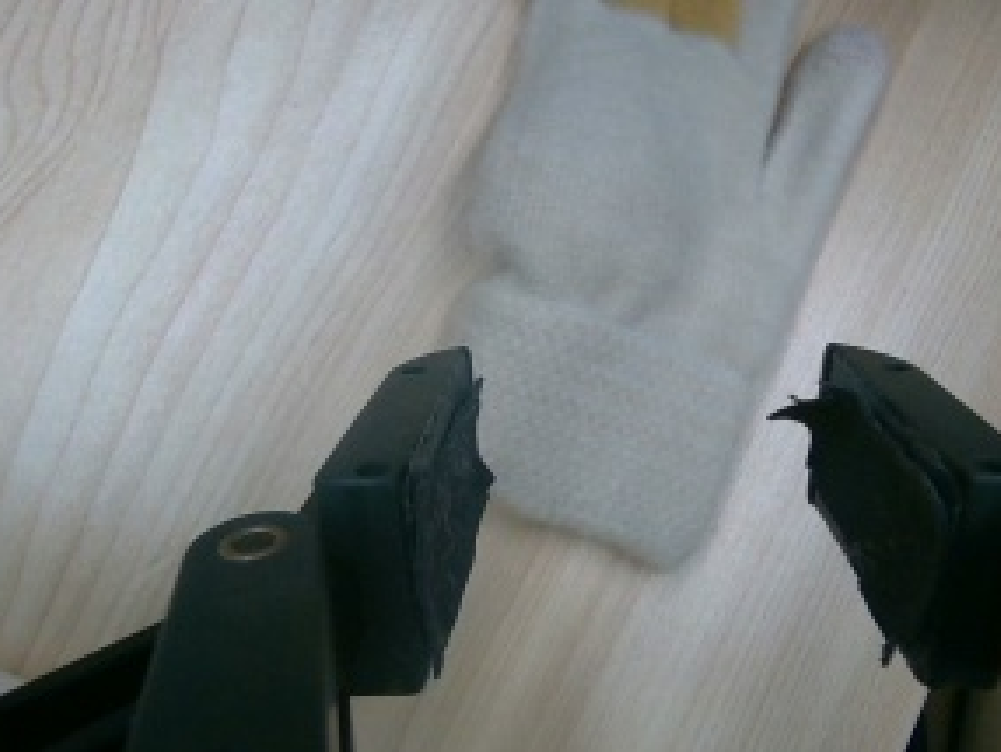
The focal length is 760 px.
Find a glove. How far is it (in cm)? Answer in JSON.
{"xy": [663, 169], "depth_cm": 18.2}
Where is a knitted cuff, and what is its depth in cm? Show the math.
Pixel: (617, 410)
Edge pixels: (545, 518), (621, 326)
Apparent size = √((621 − 545)² + (518 − 326)²) = 206 px
Physical size ≈ 4.9 cm
Depth = focal length × physical size / apparent size = 760 × 4.9 / 206 = 18.1 cm
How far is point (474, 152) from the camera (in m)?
0.20
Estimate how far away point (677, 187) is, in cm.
18.4
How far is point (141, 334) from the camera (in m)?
0.18
